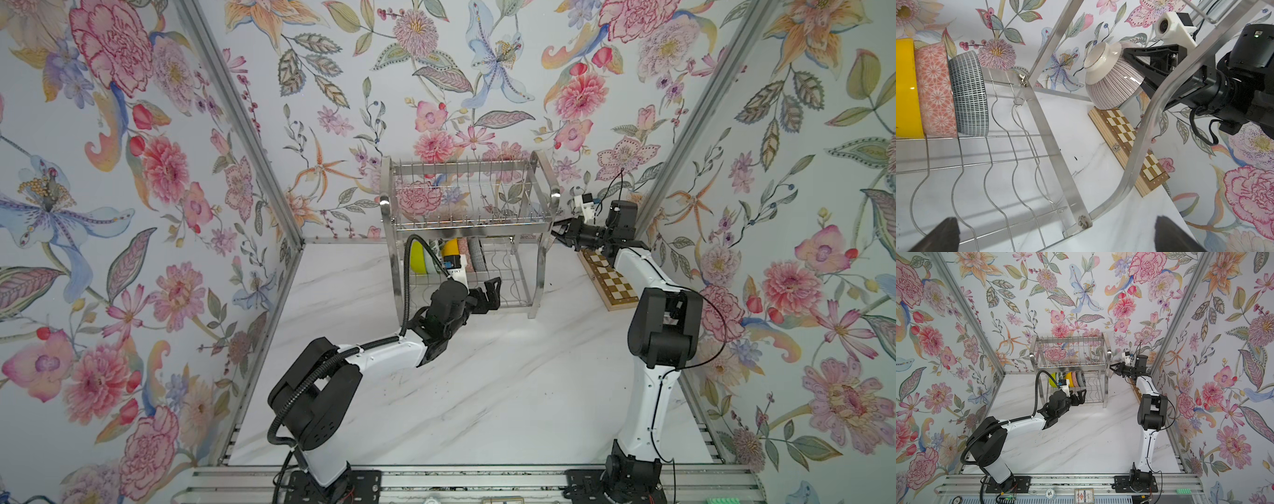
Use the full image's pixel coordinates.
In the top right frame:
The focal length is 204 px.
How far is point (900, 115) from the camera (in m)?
0.206
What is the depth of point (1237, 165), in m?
0.491
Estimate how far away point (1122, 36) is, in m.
0.567
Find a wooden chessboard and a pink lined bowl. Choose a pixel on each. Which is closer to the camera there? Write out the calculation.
Wooden chessboard: at (1124, 132), depth ≈ 56.2 cm
Pink lined bowl: at (1112, 85), depth ≈ 29.7 cm
Comparison: 29.7 < 56.2
Answer: pink lined bowl
